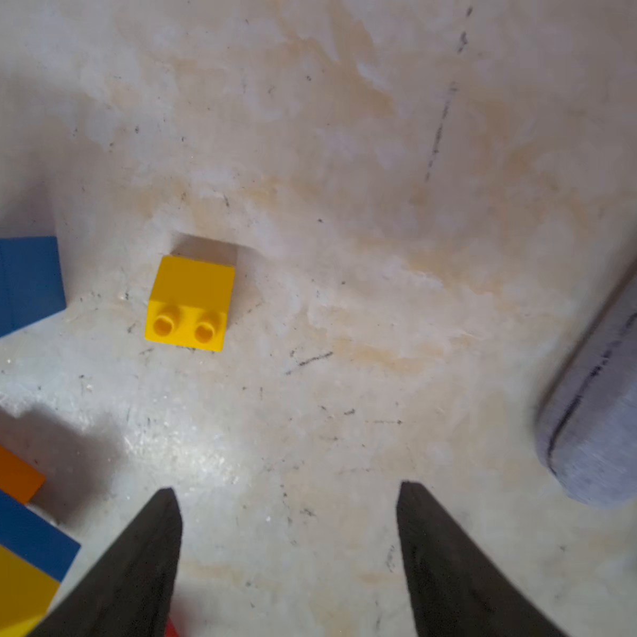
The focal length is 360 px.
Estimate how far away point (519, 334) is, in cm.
19.5
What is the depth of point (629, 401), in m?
0.168
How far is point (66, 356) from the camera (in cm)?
17.3
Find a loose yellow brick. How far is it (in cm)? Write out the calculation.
Location: (190, 301)
Opposite edges: (182, 346), (196, 260)
Size in the image = sqrt((196 - 182)^2 + (346 - 260)^2) = 87 px
True size: about 3.6 cm
Distance = focal length * true size / size in the image = 360 * 3.6 / 87 = 14.9 cm
